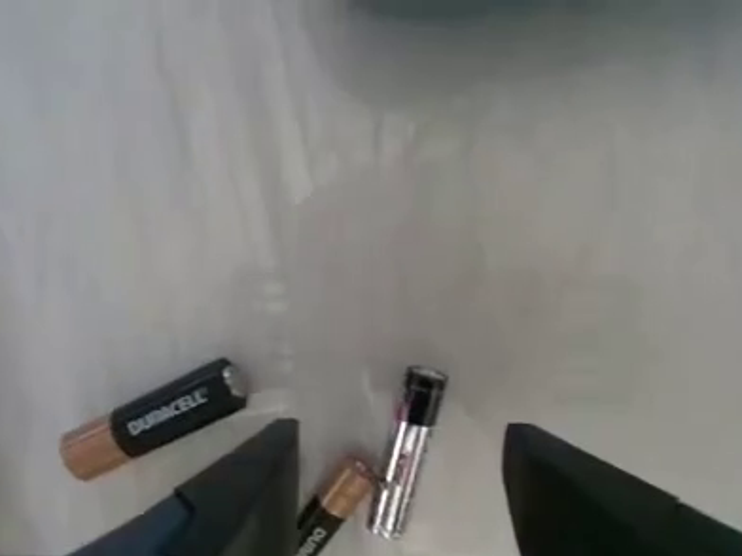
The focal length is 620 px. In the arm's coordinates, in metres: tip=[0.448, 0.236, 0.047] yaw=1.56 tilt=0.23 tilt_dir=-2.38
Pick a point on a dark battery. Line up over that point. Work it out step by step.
Dark battery: at (345, 492)
Spot straight below the gripper: (400, 399)
Offset right in the picture ≈ -0.013 m
Offset up in the picture ≈ -0.023 m
Picture right, in the arm's axes = (cos(yaw), sin(yaw)) = (cos(1.56), sin(1.56)) = (0.011, 1.000)
Picture up, in the arm's axes = (-sin(yaw), cos(yaw)) = (-1.000, 0.011)
Move = offset right · picture right + offset up · picture up = -0.013 · (0.011, 1.000) + (-0.023) · (-1.000, 0.011) = (0.023, -0.013) m
Target = tip + move = (0.448, 0.236) + (0.023, -0.013) = (0.471, 0.223) m
Length of the move = √(0.023² + (-0.013)²) = 0.026 m
Lined up before moving (within 0.02 m)? 0.026 ≥ 0.02, so no
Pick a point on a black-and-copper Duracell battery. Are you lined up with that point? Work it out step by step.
Black-and-copper Duracell battery: at (201, 396)
Spot straight below the gripper: (400, 399)
Offset right in the picture ≈ -0.047 m
Offset up in the picture ≈ 0.000 m
Picture right, in the arm's axes = (cos(yaw), sin(yaw)) = (cos(1.56), sin(1.56)) = (0.011, 1.000)
Picture up, in the arm's axes = (-sin(yaw), cos(yaw)) = (-1.000, 0.011)
Move = offset right · picture right + offset up · picture up = -0.047 · (0.011, 1.000) + 0.000 · (-1.000, 0.011) = (-0.001, -0.047) m
Target = tip + move = (0.448, 0.236) + (-0.001, -0.047) = (0.447, 0.189) m
Length of the move = √((-0.001)² + (-0.047)²) = 0.047 m
Lined up (within 0.02 m)? 0.047 ≥ 0.02, so no
